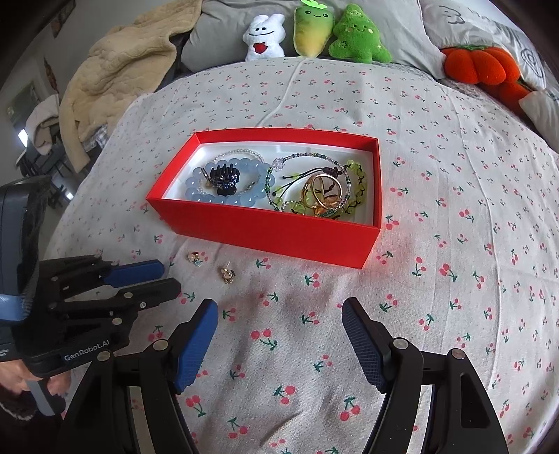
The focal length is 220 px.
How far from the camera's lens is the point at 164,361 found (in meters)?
0.06

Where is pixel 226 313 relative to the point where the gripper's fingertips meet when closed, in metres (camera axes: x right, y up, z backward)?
(-0.041, -0.014, -0.022)

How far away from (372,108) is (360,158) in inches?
6.57

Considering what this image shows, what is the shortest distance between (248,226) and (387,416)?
5.16 inches

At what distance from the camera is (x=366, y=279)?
0.15 m

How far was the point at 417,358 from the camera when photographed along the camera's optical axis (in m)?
0.06

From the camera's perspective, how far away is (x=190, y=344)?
0.07m

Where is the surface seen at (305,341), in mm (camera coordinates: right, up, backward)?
(17, -64, -133)

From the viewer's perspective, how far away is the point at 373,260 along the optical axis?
15.6cm

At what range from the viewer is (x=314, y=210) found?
142 millimetres

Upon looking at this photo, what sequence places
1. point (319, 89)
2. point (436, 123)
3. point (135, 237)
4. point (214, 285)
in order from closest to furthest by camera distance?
point (214, 285) → point (135, 237) → point (436, 123) → point (319, 89)

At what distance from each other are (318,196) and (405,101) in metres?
0.28

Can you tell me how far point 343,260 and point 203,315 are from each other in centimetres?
10.1

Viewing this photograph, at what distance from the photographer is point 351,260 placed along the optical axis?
0.15 meters

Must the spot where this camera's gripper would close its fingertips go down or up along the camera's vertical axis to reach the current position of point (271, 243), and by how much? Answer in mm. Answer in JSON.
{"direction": "up", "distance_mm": 38}

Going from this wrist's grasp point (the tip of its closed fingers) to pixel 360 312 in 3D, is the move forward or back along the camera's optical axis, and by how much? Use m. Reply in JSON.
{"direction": "back", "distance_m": 0.035}

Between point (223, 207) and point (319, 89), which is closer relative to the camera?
point (223, 207)

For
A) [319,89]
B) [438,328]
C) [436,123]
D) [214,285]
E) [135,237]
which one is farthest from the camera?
[319,89]

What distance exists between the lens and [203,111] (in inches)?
12.93

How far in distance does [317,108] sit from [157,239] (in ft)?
0.90

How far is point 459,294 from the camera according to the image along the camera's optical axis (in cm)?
12.2

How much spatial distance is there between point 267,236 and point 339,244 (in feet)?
0.16

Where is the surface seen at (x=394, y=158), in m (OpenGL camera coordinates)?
(0.122, 0.094, -0.194)

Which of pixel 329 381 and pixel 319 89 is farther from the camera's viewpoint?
pixel 319 89

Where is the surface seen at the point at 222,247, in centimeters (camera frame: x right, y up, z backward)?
(-5.1, -0.2, -18.2)

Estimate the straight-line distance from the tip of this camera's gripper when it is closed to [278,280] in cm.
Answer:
3.2

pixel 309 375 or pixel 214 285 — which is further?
pixel 214 285
